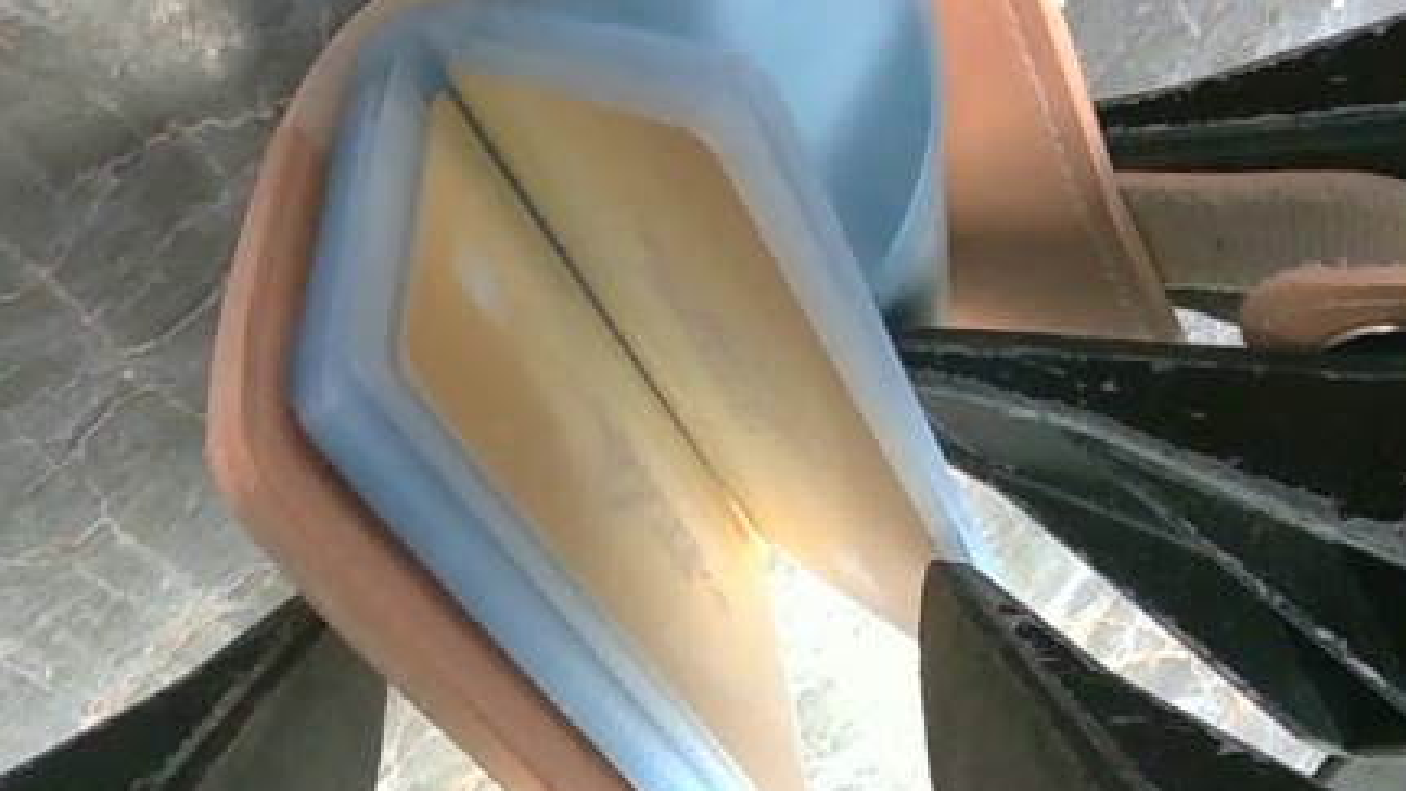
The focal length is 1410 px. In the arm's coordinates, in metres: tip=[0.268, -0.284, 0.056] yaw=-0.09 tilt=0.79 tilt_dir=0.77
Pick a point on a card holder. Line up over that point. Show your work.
Card holder: at (1023, 56)
Going straight down, the gripper lands at: (648, 593)
Offset right in the picture ≈ 0.029 m
Offset up in the picture ≈ 0.055 m
Picture right, in the arm's axes = (cos(yaw), sin(yaw)) = (cos(-0.09), sin(-0.09)) = (0.996, -0.090)
Picture up, in the arm's axes = (-sin(yaw), cos(yaw)) = (0.090, 0.996)
Move = offset right · picture right + offset up · picture up = 0.029 · (0.996, -0.090) + 0.055 · (0.090, 0.996) = (0.034, 0.052) m
Target = tip + move = (0.268, -0.284) + (0.034, 0.052) = (0.302, -0.232) m
Distance to move = √(0.034² + 0.052²) = 0.062 m
Lined up already (within 0.02 m)? 0.062 ≥ 0.02, so no
